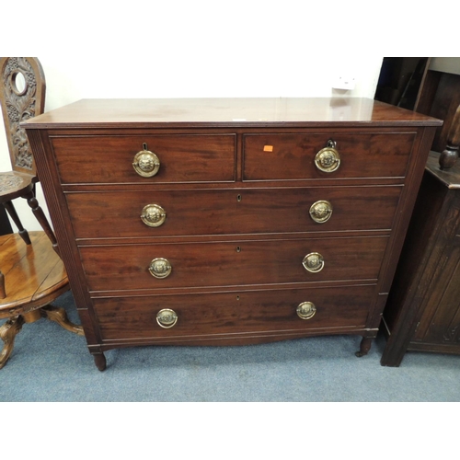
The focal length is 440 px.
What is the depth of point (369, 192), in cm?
128.7
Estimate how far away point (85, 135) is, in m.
1.157
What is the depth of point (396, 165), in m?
1.254
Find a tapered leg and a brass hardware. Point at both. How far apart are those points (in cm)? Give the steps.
Tapered leg: at (17, 222), depth ≈ 174.7 cm
Brass hardware: at (327, 158), depth ≈ 121.9 cm
Difference across the image ≈ 113.2 cm
Depth difference = 174.7 - 121.9 = 52.8 cm
Distance = √(difference across the image² + depth difference²) = √(113.2² + 52.8²) = 124.9 cm
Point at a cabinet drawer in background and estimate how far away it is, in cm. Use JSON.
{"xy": [232, 211], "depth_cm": 128.5}
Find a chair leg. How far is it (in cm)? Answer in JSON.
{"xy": [41, 218], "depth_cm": 153.6}
